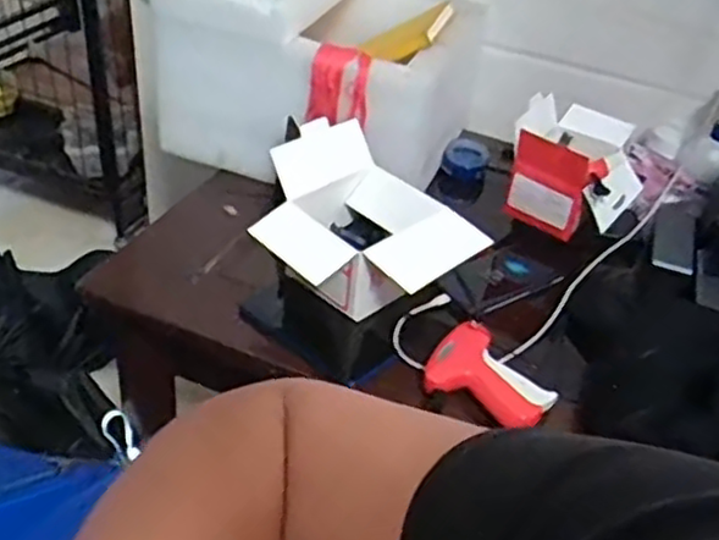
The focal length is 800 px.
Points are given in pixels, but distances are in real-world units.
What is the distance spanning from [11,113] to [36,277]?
0.387 m

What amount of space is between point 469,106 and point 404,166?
32.7 centimetres

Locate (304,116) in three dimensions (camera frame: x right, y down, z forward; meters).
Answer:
(-0.065, -0.183, 0.970)

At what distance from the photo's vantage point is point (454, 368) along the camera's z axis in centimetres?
76.3

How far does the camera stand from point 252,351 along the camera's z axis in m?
0.797

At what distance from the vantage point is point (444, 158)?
3.644 feet

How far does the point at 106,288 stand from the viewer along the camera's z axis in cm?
85.1

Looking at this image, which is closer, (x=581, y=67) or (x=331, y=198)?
(x=331, y=198)

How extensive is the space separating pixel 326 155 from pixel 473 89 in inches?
17.52

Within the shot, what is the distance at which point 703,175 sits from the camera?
41.45 inches

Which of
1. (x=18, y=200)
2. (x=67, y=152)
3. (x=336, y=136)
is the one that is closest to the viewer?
(x=336, y=136)

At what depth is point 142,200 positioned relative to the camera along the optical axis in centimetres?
160.9

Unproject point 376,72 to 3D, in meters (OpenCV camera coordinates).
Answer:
(0.020, -0.223, 0.914)

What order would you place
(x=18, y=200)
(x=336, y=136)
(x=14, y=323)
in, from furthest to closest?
(x=18, y=200)
(x=14, y=323)
(x=336, y=136)

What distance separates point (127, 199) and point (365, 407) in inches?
52.46

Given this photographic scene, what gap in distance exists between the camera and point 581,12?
1.078 metres

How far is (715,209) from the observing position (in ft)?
3.146

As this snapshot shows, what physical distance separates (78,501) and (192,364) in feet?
1.391

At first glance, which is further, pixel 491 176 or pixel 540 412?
pixel 491 176

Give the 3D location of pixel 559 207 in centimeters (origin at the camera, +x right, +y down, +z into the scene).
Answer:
(23.8, -7.5, 94.3)

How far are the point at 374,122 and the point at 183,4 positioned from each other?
0.869 feet

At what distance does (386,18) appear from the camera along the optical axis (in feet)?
3.653

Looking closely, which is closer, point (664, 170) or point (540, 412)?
point (540, 412)
